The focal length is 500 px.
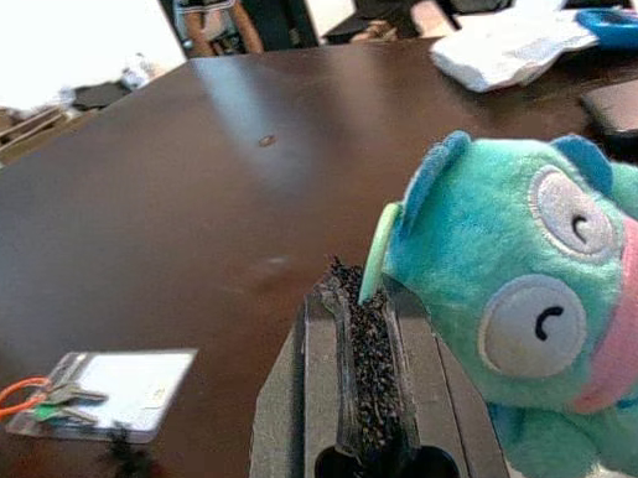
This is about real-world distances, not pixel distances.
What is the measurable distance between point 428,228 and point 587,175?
5.2 centimetres

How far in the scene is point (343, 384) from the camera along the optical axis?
0.253 feet

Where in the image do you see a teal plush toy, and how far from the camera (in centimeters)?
[538, 307], 10.7 centimeters

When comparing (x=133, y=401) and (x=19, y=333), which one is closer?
(x=133, y=401)

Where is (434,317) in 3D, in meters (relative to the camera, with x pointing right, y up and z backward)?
(0.025, -0.017, -0.109)

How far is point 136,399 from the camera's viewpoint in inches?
11.70

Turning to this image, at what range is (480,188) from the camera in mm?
111

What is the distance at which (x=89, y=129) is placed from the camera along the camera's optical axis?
2.896ft

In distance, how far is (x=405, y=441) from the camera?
7.1cm

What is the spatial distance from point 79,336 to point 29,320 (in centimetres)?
7.9

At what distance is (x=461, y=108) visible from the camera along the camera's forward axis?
1.551 ft

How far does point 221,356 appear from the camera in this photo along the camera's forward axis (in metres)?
0.307

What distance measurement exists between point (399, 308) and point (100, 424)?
0.255m

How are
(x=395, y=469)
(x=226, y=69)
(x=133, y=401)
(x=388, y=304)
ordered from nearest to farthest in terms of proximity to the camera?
1. (x=395, y=469)
2. (x=388, y=304)
3. (x=133, y=401)
4. (x=226, y=69)

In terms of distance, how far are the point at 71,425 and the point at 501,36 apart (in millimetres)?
483

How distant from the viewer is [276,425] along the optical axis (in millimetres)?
72

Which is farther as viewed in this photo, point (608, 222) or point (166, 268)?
point (166, 268)

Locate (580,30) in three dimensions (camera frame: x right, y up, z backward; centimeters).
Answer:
(23.2, 18.6, -44.8)
